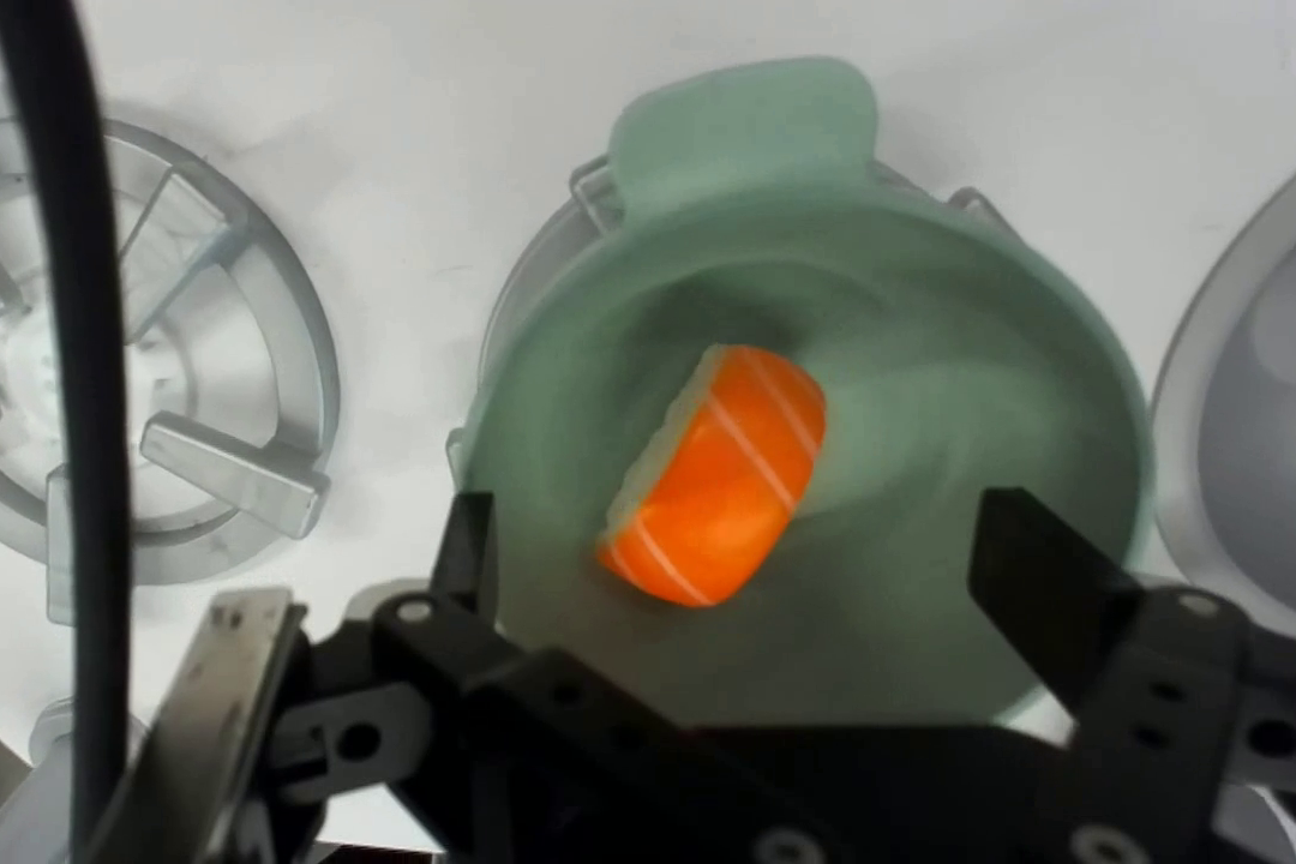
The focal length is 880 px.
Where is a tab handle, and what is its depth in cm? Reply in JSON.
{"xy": [745, 138], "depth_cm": 12.4}
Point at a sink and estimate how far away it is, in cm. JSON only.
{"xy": [1279, 396], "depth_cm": 21.9}
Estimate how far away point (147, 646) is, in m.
0.279
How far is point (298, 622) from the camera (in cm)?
11.0
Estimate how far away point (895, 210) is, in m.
0.129
